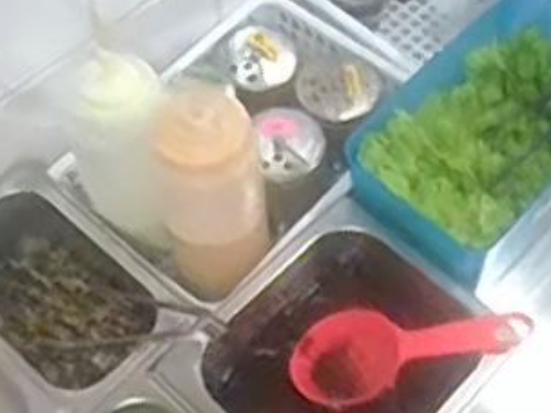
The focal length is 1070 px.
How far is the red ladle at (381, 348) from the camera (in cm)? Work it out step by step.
Opposite edges: (299, 394), (522, 314)
Actual size ≈ 15.2 cm
Size in the image = √((522 − 299)² + (394 − 314)²) = 237 px
Distance = focal length × actual size ÷ size in the image = 1070 × 15.2 ÷ 237 = 68.6 cm
